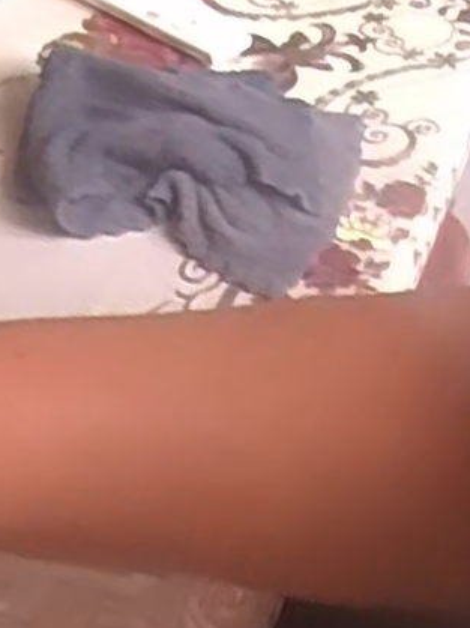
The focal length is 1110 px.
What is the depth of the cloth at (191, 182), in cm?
63.5
